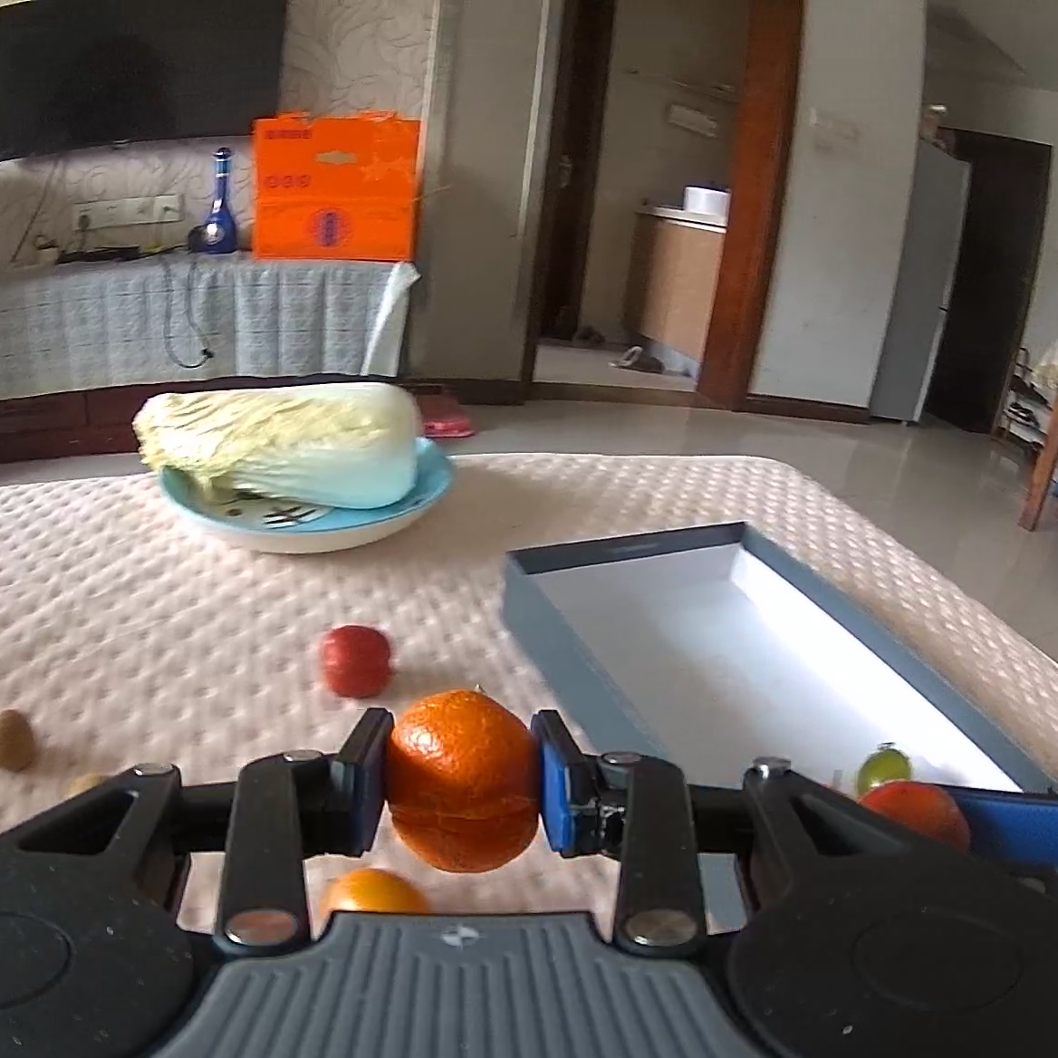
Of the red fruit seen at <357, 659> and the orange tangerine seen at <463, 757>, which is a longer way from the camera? The farther one is the red fruit.
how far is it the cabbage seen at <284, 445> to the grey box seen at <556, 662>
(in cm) Estimated: 22.4 centimetres.
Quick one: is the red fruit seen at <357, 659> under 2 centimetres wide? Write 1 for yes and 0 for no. 0
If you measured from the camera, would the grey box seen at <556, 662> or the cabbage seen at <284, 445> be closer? The grey box is nearer.
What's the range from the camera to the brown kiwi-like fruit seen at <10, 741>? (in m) 0.232 metres, roughly.
